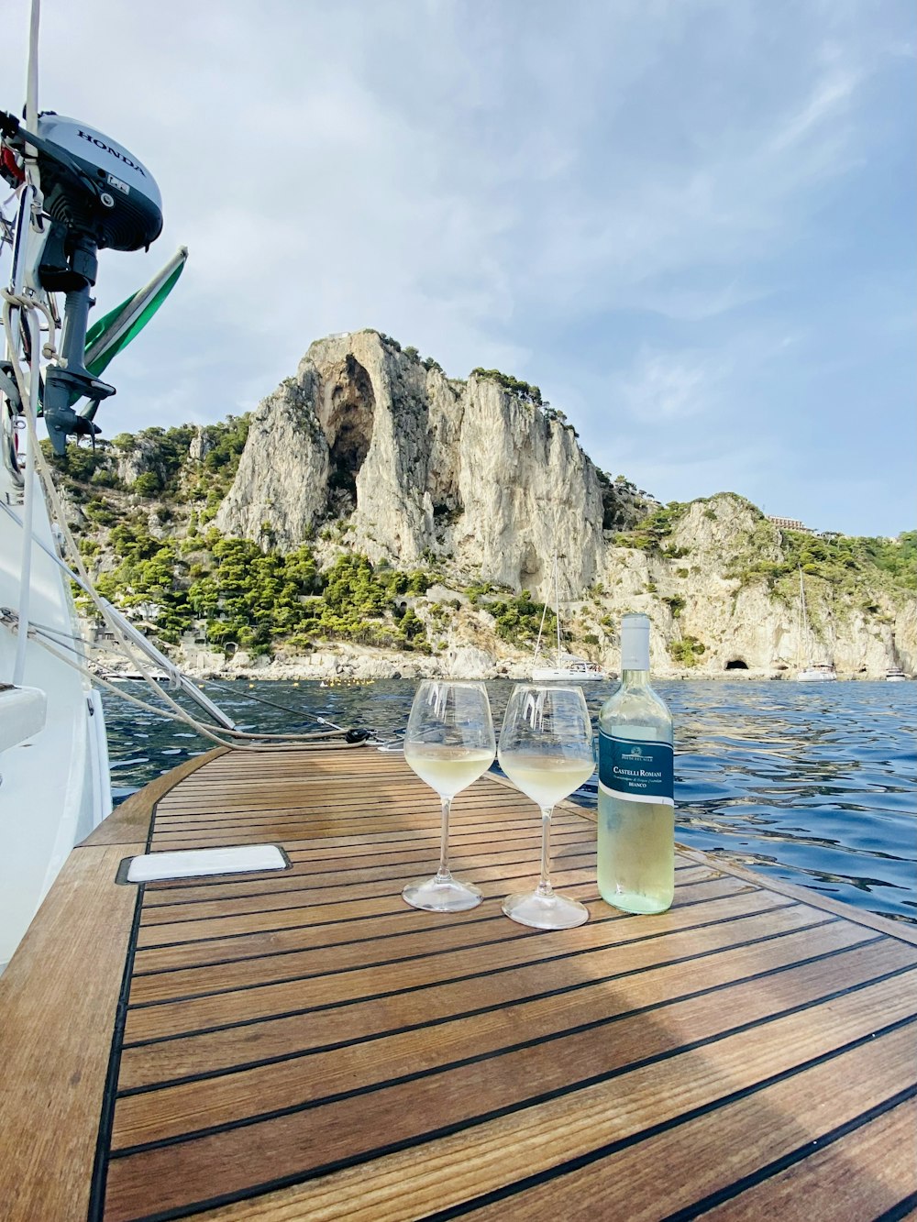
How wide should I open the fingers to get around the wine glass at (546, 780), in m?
0.080 metres wide.
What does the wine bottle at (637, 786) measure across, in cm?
roughly 7.1 centimetres
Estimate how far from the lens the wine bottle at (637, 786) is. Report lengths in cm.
Depth: 71.0 centimetres.
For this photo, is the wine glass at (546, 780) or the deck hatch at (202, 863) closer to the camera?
The wine glass is nearer.
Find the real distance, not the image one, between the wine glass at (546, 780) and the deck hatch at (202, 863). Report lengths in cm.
approx 43.5 centimetres
